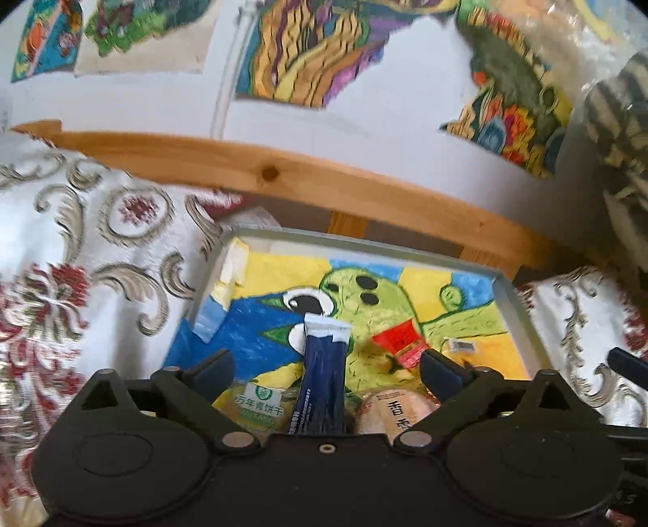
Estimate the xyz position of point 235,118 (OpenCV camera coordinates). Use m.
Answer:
(-0.126, -0.219, 0.356)

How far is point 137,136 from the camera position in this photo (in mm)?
296

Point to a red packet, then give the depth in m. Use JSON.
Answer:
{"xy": [399, 345], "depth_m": 0.252}

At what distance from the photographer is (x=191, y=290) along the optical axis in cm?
23.4

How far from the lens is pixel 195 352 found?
0.215 meters

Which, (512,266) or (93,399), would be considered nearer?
(93,399)

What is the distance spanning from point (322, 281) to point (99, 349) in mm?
227

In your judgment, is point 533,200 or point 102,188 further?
point 533,200

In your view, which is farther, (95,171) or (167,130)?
(167,130)

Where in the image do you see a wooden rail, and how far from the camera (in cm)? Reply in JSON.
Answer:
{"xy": [365, 191], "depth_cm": 34.9}

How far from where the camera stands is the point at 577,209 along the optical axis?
0.425 meters

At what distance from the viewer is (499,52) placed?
301 millimetres

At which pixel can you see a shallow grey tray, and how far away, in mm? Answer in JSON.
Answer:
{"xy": [511, 302], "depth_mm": 331}

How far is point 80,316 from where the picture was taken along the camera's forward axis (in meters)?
0.155

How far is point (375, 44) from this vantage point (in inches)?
12.29

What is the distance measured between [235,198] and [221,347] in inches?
6.87

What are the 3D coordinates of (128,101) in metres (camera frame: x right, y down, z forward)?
(-0.298, -0.266, 0.320)

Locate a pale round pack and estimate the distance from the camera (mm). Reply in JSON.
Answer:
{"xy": [389, 410], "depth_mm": 208}

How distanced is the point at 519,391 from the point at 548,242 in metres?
0.441

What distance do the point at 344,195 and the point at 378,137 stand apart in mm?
111

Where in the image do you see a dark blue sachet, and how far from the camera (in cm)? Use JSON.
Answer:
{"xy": [322, 377], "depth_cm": 21.4}

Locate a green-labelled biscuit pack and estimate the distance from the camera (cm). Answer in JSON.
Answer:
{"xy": [259, 405], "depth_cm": 18.9}

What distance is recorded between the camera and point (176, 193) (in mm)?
271
